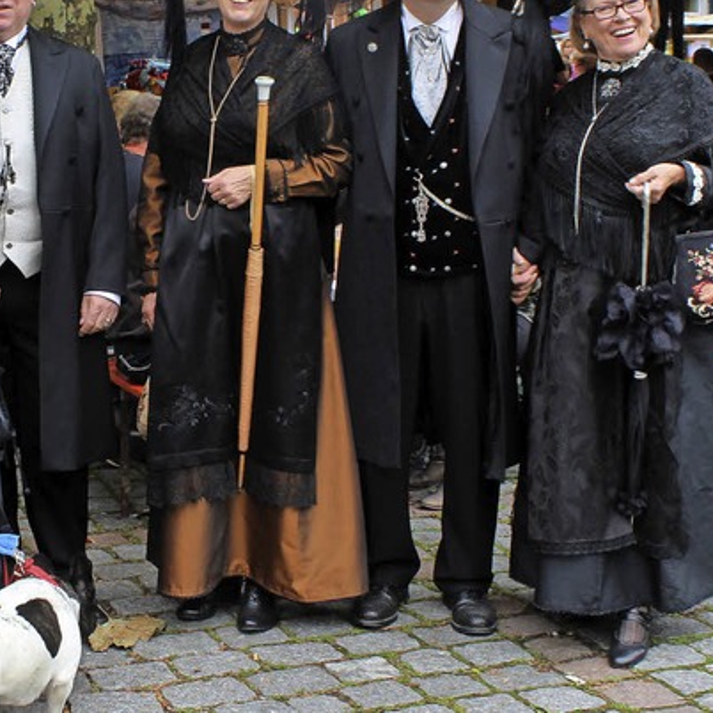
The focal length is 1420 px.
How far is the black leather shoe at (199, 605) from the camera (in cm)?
429.3
